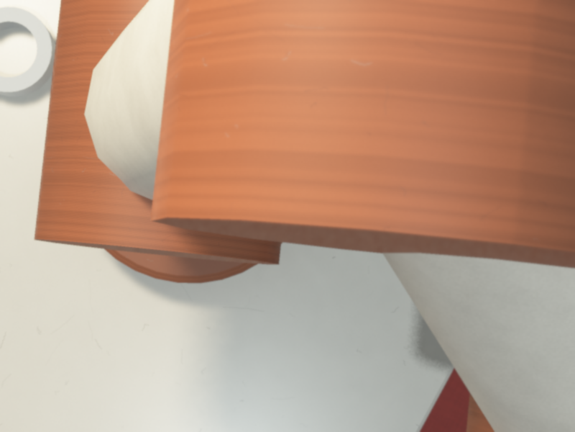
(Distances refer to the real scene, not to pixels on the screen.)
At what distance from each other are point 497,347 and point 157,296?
46.2 centimetres

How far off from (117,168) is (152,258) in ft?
0.75

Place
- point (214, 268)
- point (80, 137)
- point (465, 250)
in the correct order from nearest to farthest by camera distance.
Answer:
point (465, 250) < point (80, 137) < point (214, 268)

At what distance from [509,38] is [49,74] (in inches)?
22.89

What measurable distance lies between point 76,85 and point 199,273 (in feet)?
0.70

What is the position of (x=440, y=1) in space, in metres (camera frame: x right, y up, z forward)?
(0.026, 0.036, 0.227)

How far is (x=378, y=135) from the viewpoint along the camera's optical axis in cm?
22.6

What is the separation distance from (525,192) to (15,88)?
57.7 cm

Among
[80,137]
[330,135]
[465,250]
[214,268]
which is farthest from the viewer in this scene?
[214,268]

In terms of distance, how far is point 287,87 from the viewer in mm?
234

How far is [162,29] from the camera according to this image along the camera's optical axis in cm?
36.7

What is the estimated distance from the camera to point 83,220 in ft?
1.78

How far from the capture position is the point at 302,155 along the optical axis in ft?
0.76

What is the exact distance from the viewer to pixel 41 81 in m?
0.77

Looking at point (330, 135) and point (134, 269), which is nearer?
point (330, 135)

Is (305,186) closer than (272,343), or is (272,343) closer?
(305,186)

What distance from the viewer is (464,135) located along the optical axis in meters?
0.23

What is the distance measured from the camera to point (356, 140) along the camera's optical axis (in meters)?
0.23

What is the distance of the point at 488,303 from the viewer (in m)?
0.32

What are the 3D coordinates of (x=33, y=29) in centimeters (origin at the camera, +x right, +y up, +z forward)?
(-14.5, 10.6, 76.7)

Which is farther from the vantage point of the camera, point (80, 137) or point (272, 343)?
point (272, 343)

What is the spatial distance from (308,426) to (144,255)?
138 millimetres

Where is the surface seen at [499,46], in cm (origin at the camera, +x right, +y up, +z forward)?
(3.6, 2.8, 22.7)
